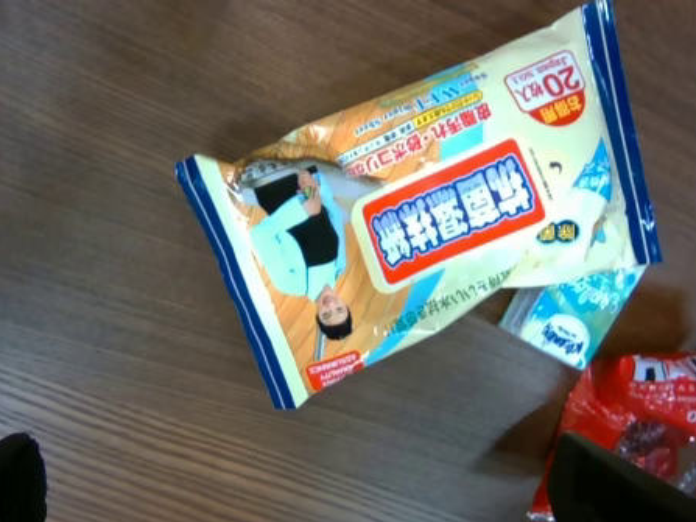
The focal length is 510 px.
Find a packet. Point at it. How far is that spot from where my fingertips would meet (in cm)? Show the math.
Where the fingertips would meet: pixel (291, 460), depth ~ 9.5 cm
Packet: pixel (456, 192), depth ~ 24.4 cm
Forward = object depth - fingertip depth = 24.4 - 9.5 = 14.9 cm
Right of the fingertips ~ 7.8 cm
Down from the fingertips ~ -7.7 cm
Total distance = sqrt(forward**2 + right**2 + down**2) = sqrt(14.9**2 + 7.8**2 + (-7.7)**2) = 18.5 cm
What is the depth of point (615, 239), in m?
0.256
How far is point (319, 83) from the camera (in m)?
0.256
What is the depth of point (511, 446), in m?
0.327
